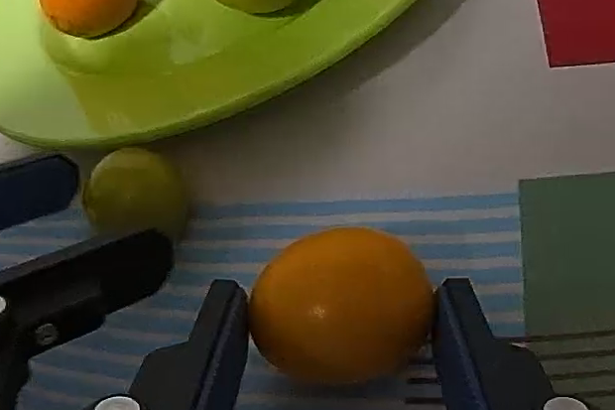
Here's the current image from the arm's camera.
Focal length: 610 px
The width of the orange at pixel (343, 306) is 3.6 cm.
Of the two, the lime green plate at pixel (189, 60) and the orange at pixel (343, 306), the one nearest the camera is the orange.
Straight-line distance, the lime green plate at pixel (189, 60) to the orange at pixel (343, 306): 12.0 cm.
